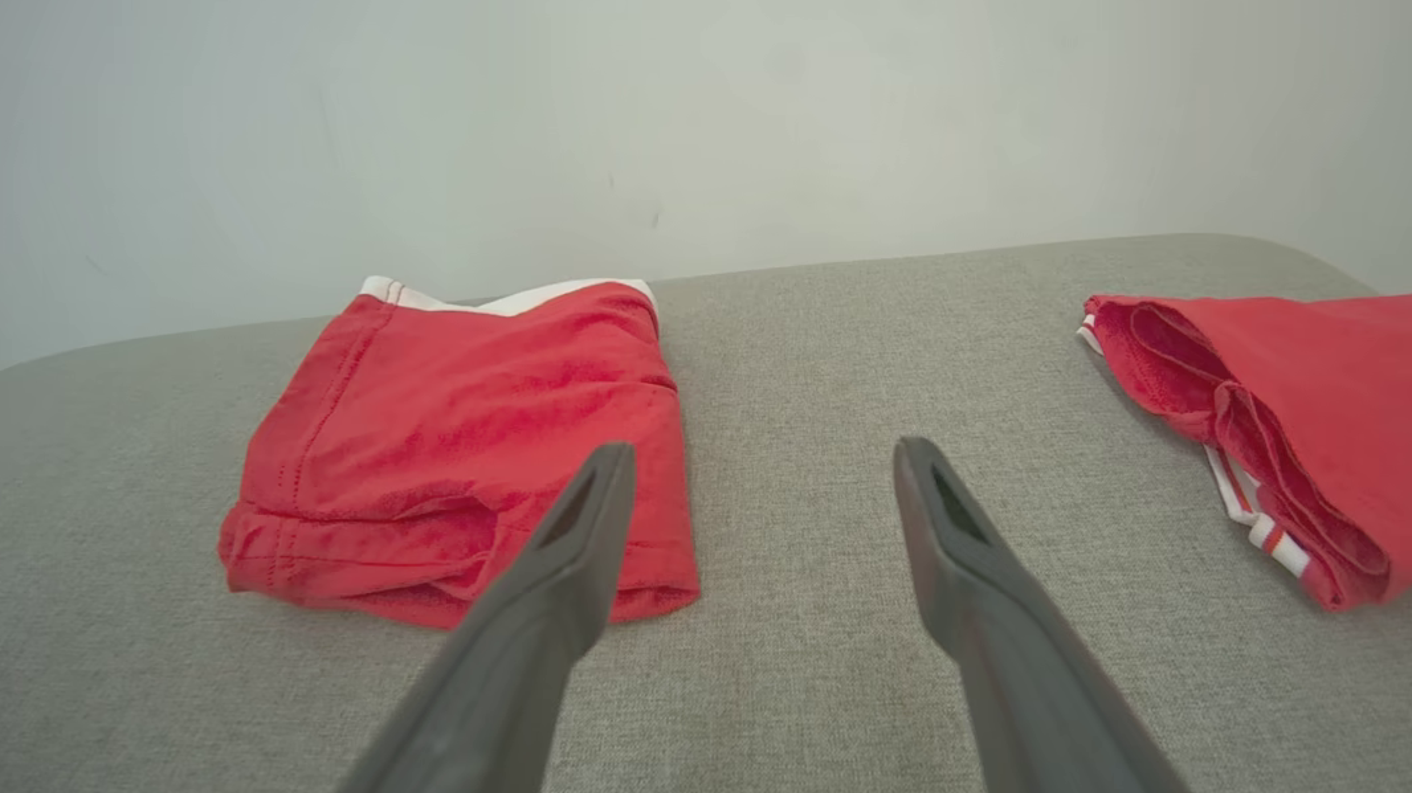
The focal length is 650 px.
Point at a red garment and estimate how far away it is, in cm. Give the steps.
Location: (447, 409)
Endpoints: (248, 451), (682, 456)
Apparent size = √((682 - 248)² + (456 - 451)²) = 434 px
True size ≈ 15.1 cm
Depth = focal length × true size / apparent size = 650 × 15.1 / 434 = 22.6 cm
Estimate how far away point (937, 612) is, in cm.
8.7
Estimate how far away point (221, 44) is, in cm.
52.3
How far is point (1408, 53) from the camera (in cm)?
53.0
